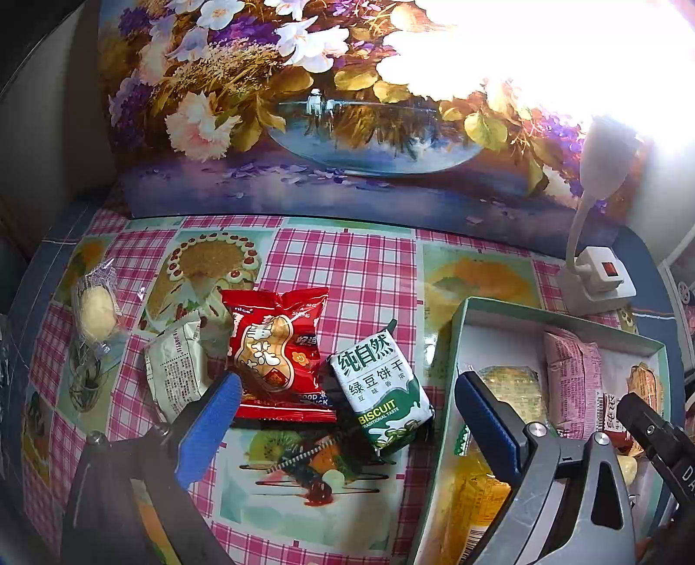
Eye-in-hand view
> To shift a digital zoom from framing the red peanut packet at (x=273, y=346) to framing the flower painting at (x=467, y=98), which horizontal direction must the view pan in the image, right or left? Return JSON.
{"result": "right"}
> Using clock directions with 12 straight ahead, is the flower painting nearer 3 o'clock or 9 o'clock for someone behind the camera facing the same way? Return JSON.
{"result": "3 o'clock"}
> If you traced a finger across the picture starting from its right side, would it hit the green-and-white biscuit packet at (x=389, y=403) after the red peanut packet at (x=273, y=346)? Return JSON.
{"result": "no"}
